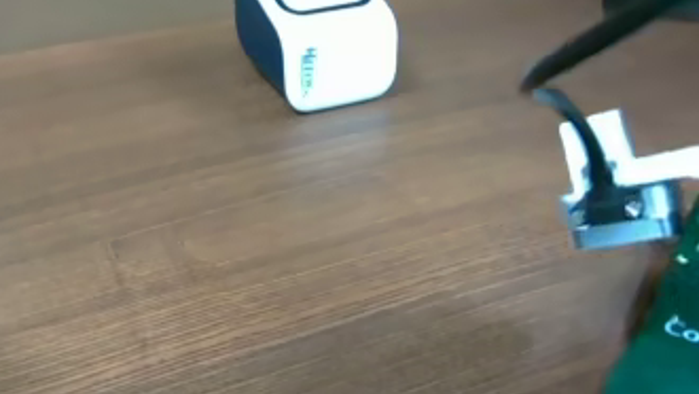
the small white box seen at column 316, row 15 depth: 47.5 centimeters.
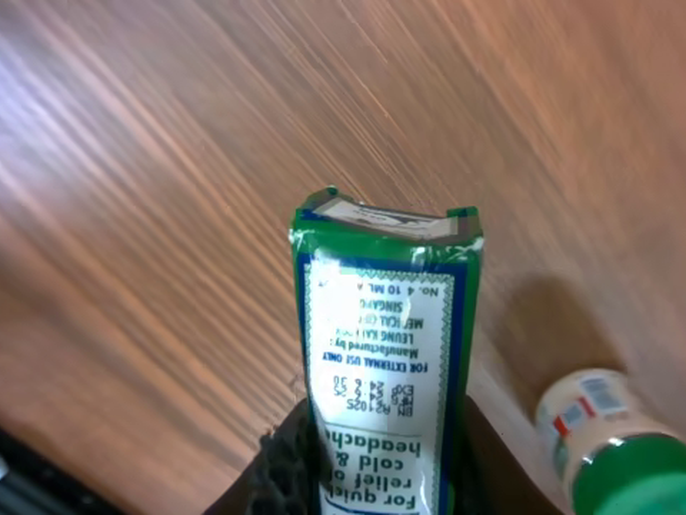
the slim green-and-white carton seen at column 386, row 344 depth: 7.3 centimeters.
